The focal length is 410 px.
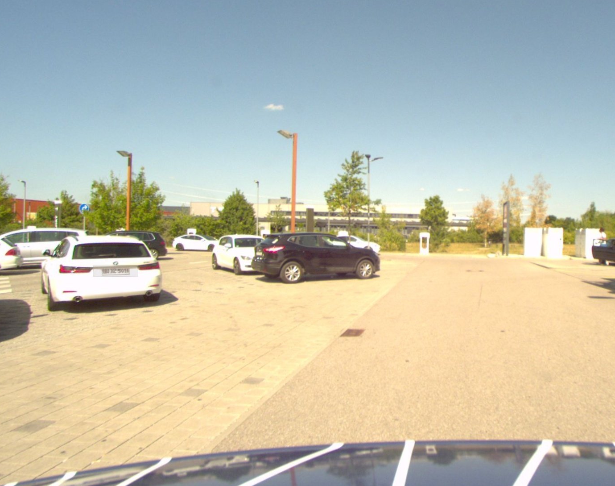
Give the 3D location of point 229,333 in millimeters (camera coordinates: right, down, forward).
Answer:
(-1191, 1525, 7424)

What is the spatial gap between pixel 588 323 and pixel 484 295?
147 inches

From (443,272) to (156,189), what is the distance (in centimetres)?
1833

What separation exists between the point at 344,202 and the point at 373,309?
1393 centimetres

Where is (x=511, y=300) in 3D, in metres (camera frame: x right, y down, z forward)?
(5.00, 1.43, 9.12)

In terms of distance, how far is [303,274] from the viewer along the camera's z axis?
1309 centimetres

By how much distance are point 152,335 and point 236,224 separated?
3421 cm

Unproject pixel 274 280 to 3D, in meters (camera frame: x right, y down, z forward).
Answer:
(-0.93, 1.25, 14.29)

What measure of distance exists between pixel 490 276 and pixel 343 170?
12.0 metres

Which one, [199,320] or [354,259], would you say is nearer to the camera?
[199,320]

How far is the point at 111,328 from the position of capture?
817 cm

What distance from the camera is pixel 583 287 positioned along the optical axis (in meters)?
10.5

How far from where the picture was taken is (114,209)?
27364 millimetres

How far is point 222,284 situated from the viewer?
1387 cm

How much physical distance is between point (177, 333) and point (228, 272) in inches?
407

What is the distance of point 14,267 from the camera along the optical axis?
55.5 feet

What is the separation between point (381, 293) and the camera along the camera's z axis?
11.4 m

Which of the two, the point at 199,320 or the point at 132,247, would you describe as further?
the point at 132,247

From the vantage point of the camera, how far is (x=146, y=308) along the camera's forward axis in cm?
988

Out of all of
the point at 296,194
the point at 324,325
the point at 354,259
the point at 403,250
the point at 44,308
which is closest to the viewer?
the point at 324,325

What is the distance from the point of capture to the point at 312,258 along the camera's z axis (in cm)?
1302

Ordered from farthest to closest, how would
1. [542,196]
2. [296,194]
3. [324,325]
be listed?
1. [542,196]
2. [296,194]
3. [324,325]

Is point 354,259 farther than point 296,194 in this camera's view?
No
